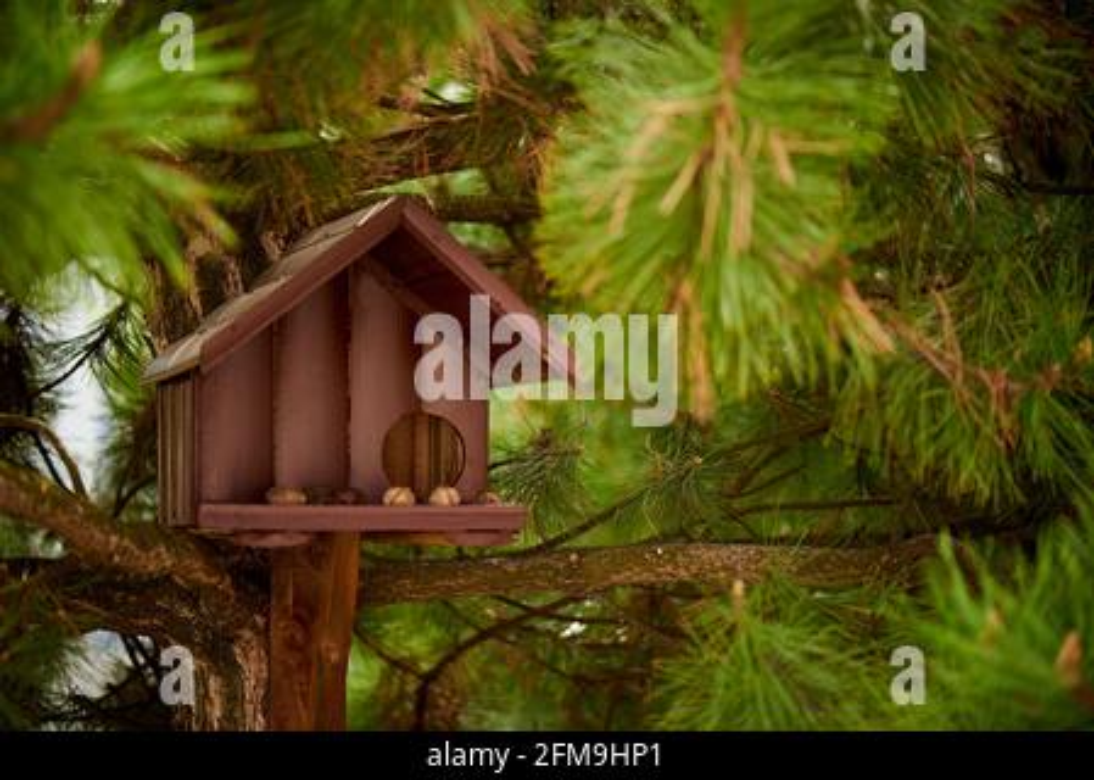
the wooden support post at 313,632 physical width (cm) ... 5
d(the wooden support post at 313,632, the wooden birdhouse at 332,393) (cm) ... 19
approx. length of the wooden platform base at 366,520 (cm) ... 20
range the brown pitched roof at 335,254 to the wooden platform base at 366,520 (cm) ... 16
